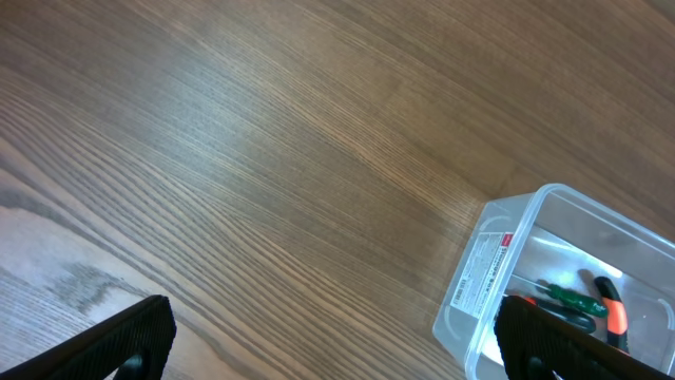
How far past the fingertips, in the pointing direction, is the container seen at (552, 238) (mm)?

About 253mm.

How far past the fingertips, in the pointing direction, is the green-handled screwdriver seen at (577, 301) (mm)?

About 210mm.

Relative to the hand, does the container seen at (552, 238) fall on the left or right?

It's right for the container seen at (552, 238).

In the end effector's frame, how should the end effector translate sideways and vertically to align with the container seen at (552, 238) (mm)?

It's 243mm to the right and 146mm down in the gripper's frame.

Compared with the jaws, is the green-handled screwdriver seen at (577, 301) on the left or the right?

Right for the green-handled screwdriver seen at (577, 301).

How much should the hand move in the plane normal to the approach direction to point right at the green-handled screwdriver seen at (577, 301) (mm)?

Move 262mm to the right and 199mm down.

